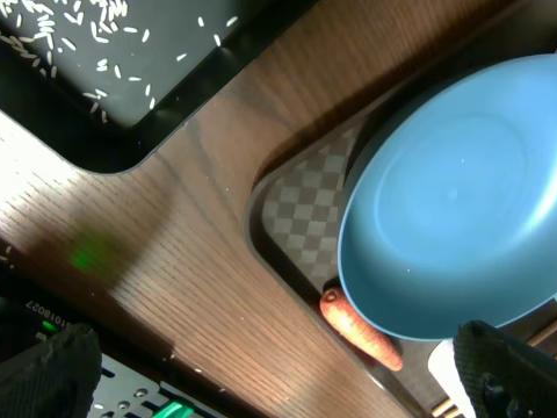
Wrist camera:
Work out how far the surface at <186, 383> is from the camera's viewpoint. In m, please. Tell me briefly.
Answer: The surface at <186, 383> has a depth from the camera of 0.325 meters.
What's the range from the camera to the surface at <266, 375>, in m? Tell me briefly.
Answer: The surface at <266, 375> is at a depth of 0.350 meters.
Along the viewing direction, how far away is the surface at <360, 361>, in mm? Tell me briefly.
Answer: In this image, the depth of the surface at <360, 361> is roughly 336 millimeters.
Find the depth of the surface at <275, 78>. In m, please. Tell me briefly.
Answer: From the lens, the surface at <275, 78> is about 0.216 meters away.
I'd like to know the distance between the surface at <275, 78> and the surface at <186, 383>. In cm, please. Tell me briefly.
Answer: As the crow flies, the surface at <275, 78> to the surface at <186, 383> is 26.4 centimeters.
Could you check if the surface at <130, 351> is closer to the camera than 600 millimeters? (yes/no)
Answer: yes
